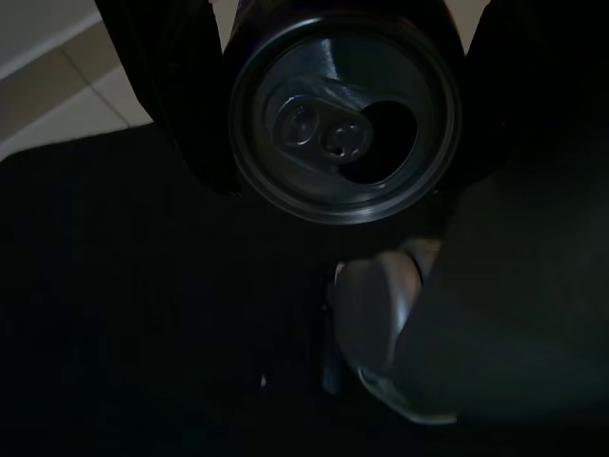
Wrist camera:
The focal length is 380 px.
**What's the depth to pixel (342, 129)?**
From the viewpoint of this photo, pixel (342, 129) is 8.2 cm away.

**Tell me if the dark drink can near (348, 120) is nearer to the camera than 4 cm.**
no

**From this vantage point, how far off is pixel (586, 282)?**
In this image, the depth of pixel (586, 282) is roughly 12.2 cm.

